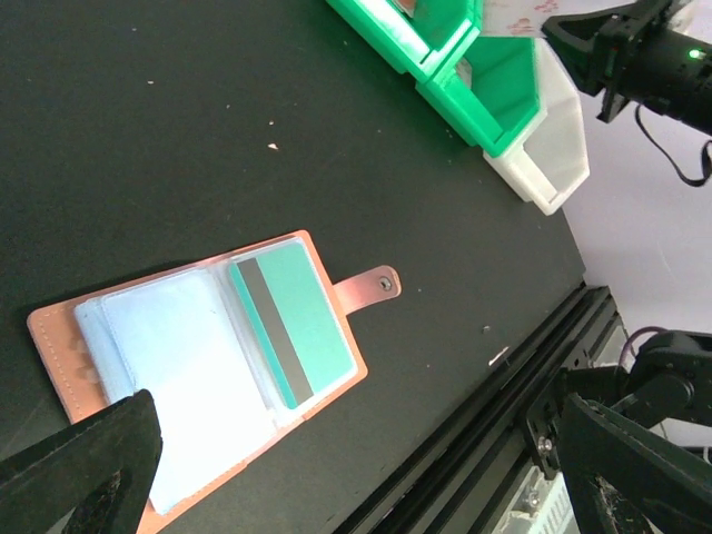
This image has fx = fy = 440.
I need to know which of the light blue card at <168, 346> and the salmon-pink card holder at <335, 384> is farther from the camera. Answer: The salmon-pink card holder sits farther back.
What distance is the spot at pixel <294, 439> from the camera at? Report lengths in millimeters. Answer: 242 millimeters or so.
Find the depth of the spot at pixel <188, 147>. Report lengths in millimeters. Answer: Roughly 244 millimeters.
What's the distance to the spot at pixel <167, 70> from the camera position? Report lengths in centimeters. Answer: Somewhere near 24.8 centimeters.
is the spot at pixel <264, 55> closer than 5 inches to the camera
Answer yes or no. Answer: no
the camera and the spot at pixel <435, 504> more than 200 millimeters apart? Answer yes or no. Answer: yes
